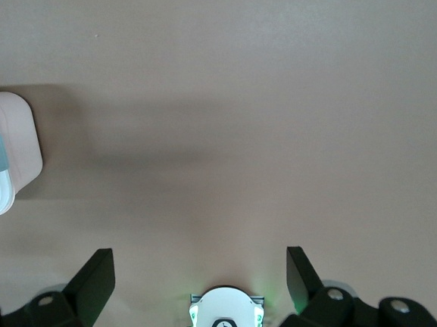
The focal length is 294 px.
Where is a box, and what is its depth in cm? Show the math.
Location: (13, 138)
Edge pixels: (9, 92), (9, 208)
Apparent size = 208 - 92 = 116 px
Actual size ~ 22.3 cm
Depth = focal length * actual size / apparent size = 294 * 22.3 / 116 = 56.5 cm
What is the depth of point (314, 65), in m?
0.562
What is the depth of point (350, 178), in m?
0.627
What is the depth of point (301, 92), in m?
0.578
